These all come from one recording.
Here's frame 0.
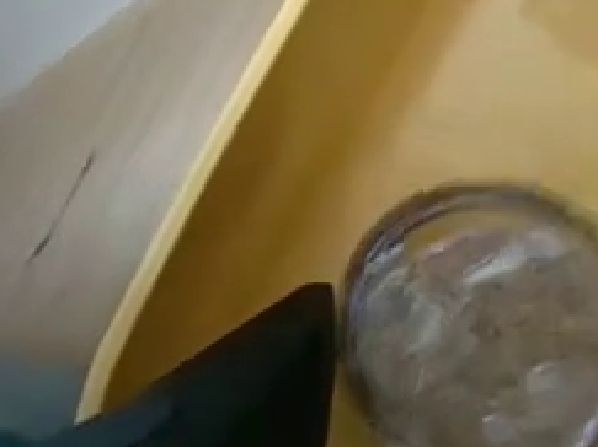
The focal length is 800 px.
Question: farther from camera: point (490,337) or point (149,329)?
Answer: point (490,337)

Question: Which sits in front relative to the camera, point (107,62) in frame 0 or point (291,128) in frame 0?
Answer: point (291,128) in frame 0

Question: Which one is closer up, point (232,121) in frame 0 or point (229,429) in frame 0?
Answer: point (229,429) in frame 0

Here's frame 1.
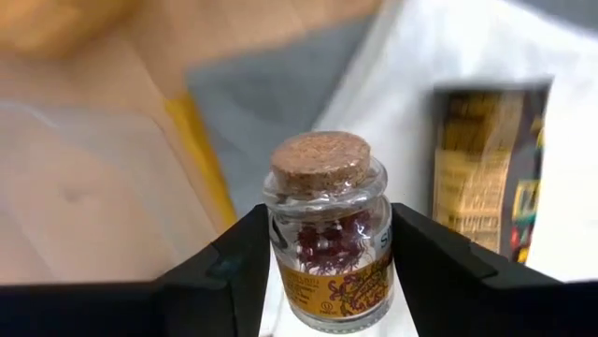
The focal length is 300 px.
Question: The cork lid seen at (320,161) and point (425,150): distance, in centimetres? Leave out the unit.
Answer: 10.6

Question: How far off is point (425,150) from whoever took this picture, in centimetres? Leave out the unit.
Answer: 17.0

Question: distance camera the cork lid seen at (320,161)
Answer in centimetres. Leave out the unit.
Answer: 8.7

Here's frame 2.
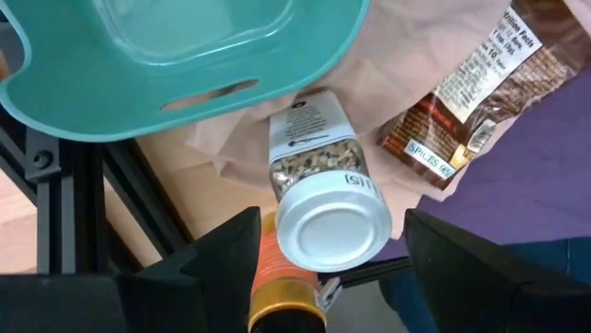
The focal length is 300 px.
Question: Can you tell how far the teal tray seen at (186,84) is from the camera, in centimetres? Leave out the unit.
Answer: 15.3

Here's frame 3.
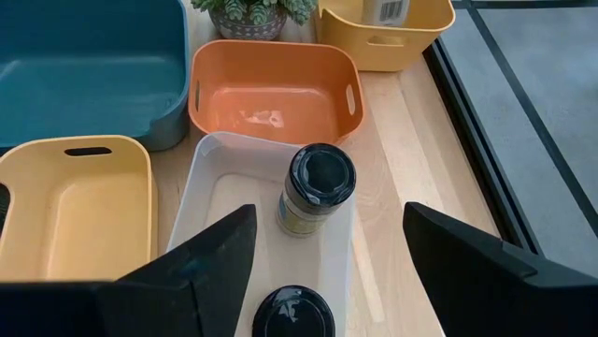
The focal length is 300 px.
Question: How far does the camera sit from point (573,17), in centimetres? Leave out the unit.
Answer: 188.8

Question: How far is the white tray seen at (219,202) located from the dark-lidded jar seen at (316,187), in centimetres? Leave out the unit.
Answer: 12.8

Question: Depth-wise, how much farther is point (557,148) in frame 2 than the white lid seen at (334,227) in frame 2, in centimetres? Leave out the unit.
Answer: 12.4

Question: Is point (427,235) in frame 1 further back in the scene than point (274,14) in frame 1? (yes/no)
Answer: no

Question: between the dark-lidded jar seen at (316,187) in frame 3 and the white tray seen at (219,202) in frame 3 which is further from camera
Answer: white tray

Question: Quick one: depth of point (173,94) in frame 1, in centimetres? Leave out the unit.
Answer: 18.0

